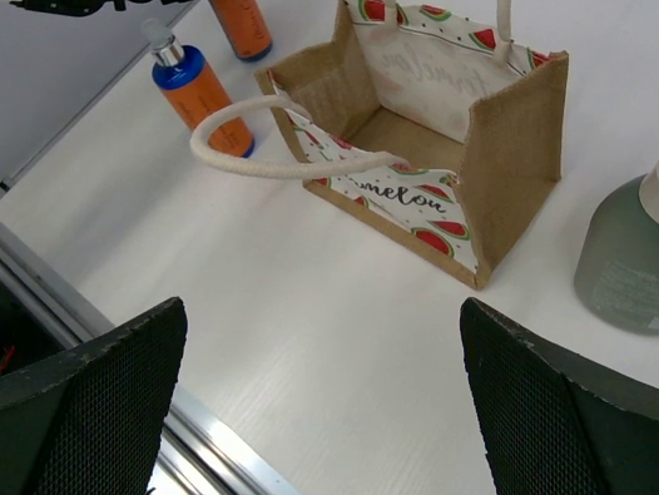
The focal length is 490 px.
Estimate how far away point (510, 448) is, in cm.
10.7
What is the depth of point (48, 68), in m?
0.758
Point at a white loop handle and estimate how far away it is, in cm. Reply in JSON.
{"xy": [246, 167], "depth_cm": 27.8}
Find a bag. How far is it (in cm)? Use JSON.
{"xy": [421, 119], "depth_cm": 50.8}
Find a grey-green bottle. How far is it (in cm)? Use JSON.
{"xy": [657, 257], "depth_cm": 28.2}
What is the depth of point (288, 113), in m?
0.390
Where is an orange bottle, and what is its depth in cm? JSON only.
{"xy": [237, 8], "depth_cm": 60.1}
